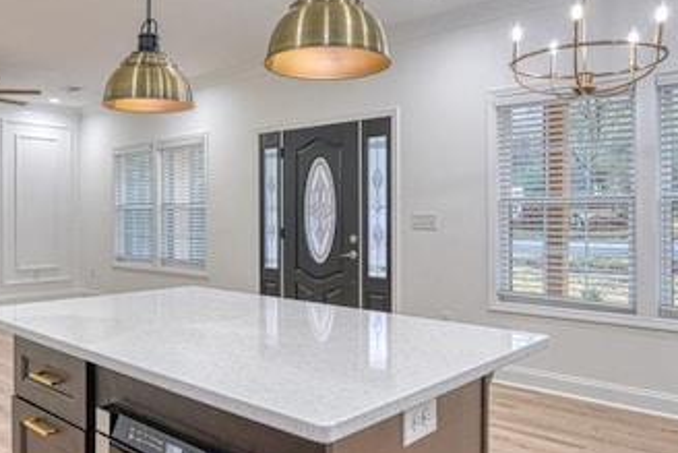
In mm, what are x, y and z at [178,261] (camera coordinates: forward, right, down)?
(7077, -1914, 416)

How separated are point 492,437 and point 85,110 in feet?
23.3

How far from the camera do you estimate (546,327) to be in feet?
14.6

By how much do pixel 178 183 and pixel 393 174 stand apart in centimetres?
306

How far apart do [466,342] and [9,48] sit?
5329 mm

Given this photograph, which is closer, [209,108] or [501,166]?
[501,166]

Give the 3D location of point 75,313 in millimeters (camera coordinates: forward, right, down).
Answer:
(2065, -933, 307)

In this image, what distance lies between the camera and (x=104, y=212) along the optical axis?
8052 millimetres

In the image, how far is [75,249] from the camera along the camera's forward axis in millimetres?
8388

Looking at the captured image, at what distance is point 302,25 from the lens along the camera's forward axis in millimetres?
1627

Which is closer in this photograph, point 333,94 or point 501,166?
point 501,166

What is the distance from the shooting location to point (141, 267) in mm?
7505

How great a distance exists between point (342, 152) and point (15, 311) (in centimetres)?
366

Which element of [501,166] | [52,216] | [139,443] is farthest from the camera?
[52,216]

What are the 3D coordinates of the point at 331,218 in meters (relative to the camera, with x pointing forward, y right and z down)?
(5.47, -0.09, -0.07)

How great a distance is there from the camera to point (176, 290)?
2.79 m

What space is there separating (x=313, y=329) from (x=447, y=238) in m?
3.03

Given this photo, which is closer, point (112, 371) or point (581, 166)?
point (112, 371)

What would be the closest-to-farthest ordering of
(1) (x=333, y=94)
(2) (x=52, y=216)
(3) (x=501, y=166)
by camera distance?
(3) (x=501, y=166)
(1) (x=333, y=94)
(2) (x=52, y=216)

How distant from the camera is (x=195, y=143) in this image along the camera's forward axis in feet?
22.2

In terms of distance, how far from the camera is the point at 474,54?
15.4ft

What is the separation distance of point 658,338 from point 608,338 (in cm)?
28

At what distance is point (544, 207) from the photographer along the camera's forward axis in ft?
14.7
